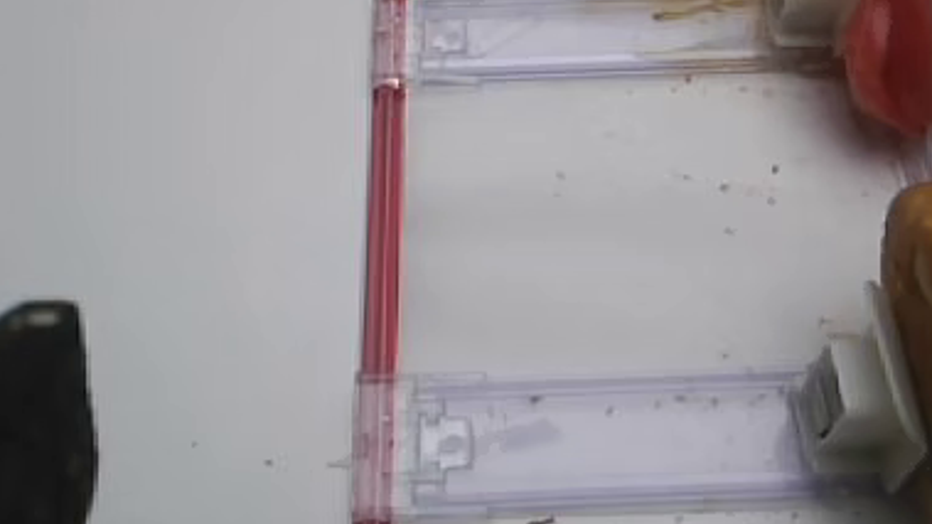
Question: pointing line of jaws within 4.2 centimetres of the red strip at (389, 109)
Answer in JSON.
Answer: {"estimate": false}

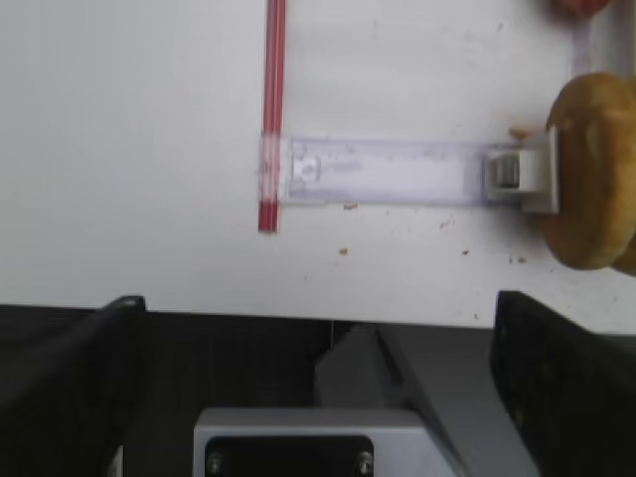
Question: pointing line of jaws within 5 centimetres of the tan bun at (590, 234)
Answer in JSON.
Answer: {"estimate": false}

